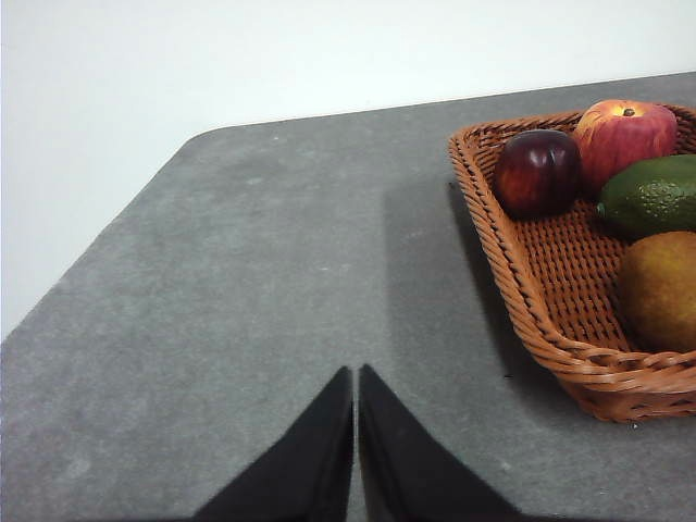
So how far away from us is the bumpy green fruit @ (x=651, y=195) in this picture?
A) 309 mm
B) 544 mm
A)
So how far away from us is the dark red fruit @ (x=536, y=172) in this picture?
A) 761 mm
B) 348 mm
B)
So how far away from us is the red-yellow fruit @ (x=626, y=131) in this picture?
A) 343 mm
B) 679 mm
A)
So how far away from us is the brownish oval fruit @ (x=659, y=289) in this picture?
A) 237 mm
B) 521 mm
A)
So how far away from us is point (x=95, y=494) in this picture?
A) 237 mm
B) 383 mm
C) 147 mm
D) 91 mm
A)
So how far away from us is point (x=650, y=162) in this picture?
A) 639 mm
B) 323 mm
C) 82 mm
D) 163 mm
B)
